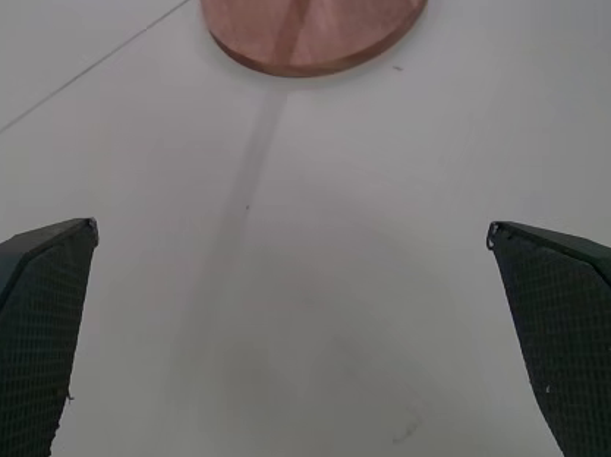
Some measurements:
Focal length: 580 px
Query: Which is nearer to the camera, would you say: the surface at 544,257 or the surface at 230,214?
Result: The surface at 544,257
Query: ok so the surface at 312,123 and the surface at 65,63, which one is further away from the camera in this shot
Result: The surface at 65,63
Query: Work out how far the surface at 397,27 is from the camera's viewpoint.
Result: 0.300 metres
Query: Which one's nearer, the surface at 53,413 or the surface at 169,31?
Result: The surface at 53,413
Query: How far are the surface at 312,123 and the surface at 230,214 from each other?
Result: 0.064 metres
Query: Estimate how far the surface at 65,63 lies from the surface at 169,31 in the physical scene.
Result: 0.069 metres
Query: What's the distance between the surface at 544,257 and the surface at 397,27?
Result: 0.235 metres
